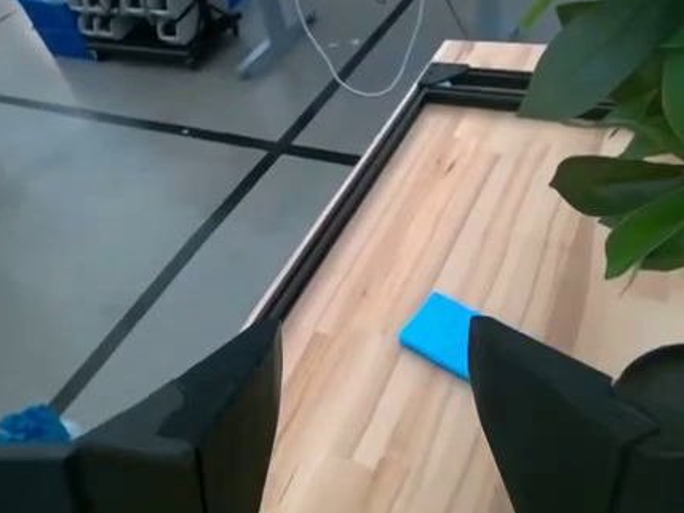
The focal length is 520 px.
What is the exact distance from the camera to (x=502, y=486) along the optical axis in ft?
1.328

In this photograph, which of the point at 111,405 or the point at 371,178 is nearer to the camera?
the point at 371,178

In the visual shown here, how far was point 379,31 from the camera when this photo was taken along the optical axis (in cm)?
283.1

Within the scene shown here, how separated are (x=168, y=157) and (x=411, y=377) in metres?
2.172

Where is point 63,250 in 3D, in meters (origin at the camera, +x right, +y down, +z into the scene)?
(-1.134, -0.026, 2.069)

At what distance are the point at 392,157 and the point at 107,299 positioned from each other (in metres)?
1.473

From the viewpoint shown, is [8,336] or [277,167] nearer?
[8,336]

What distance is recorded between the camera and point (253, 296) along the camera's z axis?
5.631 ft

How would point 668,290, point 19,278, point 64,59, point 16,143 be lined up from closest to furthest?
point 668,290 < point 19,278 < point 16,143 < point 64,59

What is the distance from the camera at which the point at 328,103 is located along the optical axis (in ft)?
8.005

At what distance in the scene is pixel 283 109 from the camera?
248.4 cm

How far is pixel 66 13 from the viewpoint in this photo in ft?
9.960

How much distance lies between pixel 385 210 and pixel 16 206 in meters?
2.307

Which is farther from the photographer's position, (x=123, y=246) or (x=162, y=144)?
(x=162, y=144)

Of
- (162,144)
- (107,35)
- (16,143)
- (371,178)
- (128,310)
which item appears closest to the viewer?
(371,178)

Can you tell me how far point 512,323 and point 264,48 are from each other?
267.4 centimetres

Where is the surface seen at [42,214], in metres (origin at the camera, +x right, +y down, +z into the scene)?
(-1.334, -0.185, 2.260)

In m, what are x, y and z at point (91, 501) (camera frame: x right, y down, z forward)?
(-0.018, 0.018, 0.038)

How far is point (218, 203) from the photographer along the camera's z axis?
2.087 metres

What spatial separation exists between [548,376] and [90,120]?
3130mm

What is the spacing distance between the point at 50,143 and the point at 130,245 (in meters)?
1.129

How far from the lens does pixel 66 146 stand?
262.9cm

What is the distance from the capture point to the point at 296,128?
7.679 feet
